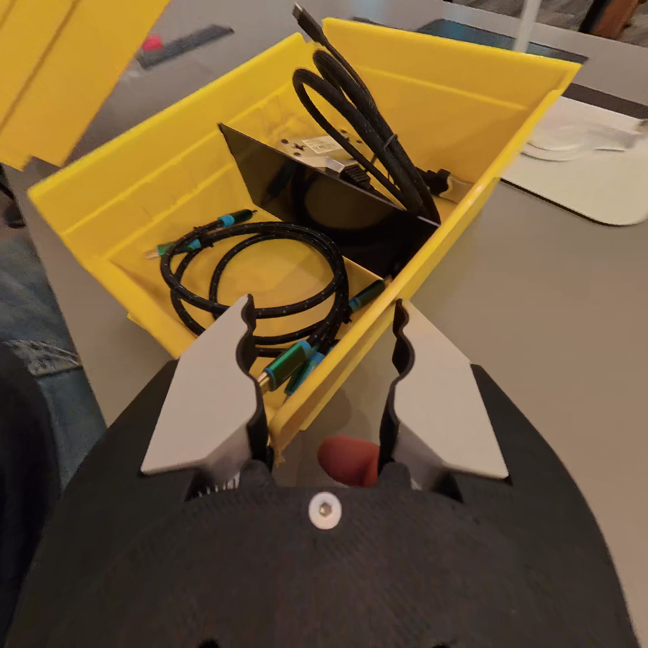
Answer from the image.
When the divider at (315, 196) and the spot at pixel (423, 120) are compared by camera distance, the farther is the spot at pixel (423, 120).
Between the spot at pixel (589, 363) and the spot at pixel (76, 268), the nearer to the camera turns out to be the spot at pixel (589, 363).
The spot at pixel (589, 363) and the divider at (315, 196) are 22.3 cm apart.
